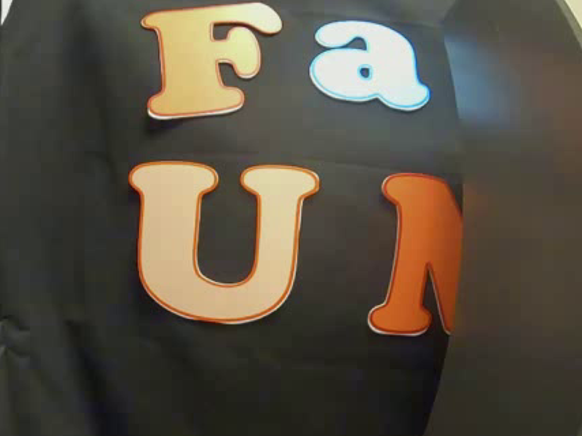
Query: Could you work out the distance between point <446, 250> and point <389, 244> in centimetres? Tell me briefly.
Result: Straight-line distance, point <446, 250> to point <389, 244>: 10.8 cm.
Query: Could you work out the distance between point <228, 23> and point <147, 428> in centimetres? Tell me briefly.
Result: Straight-line distance, point <228, 23> to point <147, 428>: 96.9 cm.
Query: Could you work out the distance between point <311, 228> and point <165, 4> in centimetres? Tell me briefly.
Result: Straight-line distance, point <311, 228> to point <165, 4>: 64.0 cm.
Query: Depth reading at point <446, 250> in centimetres? Answer in a sentence.
Result: Along the camera's viewing axis, point <446, 250> is 75.4 cm out.
Query: depth from camera for point <442, 57>
Report lengths in centimetres. Answer in a sentence.
Result: Point <442, 57> lies at roughly 86.2 cm from the camera.
Query: Tell me the distance from the viewpoint to point <389, 244>. Report lengths in centimetres. Answer in a sentence.
Result: The camera sees point <389, 244> at a depth of 76.3 cm.
